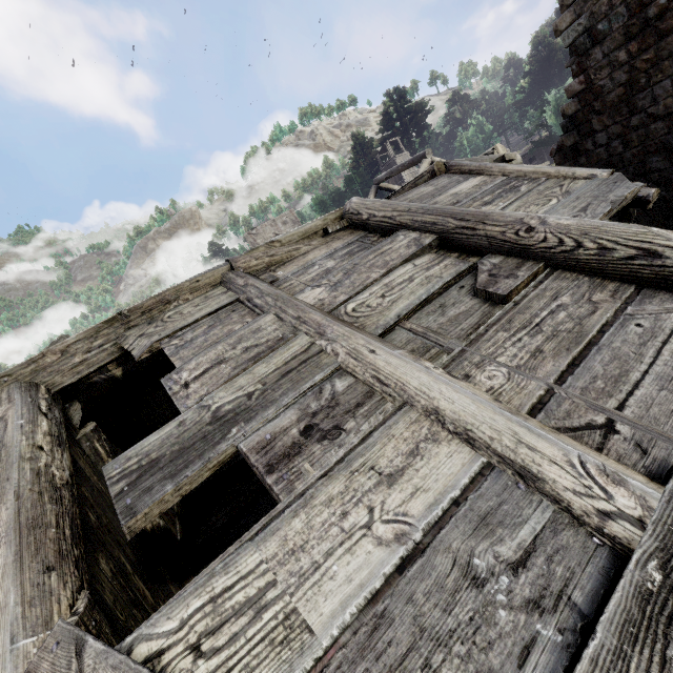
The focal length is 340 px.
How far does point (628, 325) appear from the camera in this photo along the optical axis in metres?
2.34

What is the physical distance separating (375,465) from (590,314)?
1.97 m

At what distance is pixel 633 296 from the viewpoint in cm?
256

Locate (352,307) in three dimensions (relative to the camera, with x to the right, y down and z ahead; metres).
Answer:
(0.15, -0.27, 3.17)

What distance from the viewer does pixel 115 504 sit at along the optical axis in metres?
2.13

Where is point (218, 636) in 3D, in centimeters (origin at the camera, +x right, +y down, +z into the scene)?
(-51, 129, 145)

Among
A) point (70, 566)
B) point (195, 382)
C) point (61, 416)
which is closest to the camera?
point (70, 566)

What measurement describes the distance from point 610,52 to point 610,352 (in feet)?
37.6

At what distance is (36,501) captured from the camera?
7.24ft

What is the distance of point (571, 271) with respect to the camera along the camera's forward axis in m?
2.96

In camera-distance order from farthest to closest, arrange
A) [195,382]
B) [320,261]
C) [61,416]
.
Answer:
[320,261], [61,416], [195,382]

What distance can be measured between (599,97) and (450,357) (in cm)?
1192

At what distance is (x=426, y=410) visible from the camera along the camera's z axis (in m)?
2.11

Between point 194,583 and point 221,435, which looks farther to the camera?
point 221,435

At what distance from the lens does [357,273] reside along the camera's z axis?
3617 millimetres

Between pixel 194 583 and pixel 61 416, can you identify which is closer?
pixel 194 583

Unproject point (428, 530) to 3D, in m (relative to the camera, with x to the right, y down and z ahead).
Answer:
(0.44, 0.93, 1.61)

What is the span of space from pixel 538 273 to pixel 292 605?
312cm

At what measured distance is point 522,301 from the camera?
2785 mm

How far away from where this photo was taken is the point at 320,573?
1.56 m

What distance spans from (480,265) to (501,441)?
6.65 ft

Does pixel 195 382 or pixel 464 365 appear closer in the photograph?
pixel 464 365

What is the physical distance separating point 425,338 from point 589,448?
1289 mm
